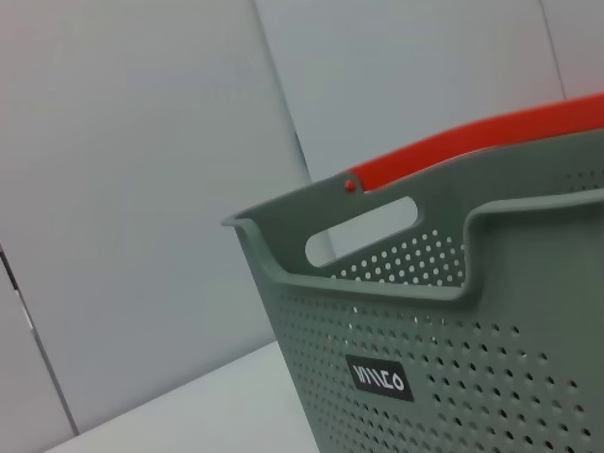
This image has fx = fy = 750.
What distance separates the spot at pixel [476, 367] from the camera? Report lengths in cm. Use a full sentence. Looking through the camera, the spot at pixel [476, 367] is about 32.6 centimeters away.
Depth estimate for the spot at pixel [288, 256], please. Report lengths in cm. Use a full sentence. The spot at pixel [288, 256] appears at a camera distance of 57.2 centimeters.
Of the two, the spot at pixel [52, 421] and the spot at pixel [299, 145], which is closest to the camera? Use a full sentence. Looking at the spot at pixel [52, 421] and the spot at pixel [299, 145], what sits nearer the lens is the spot at pixel [52, 421].
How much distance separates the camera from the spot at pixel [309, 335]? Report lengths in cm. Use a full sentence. The depth of the spot at pixel [309, 335] is 46.3 centimeters.
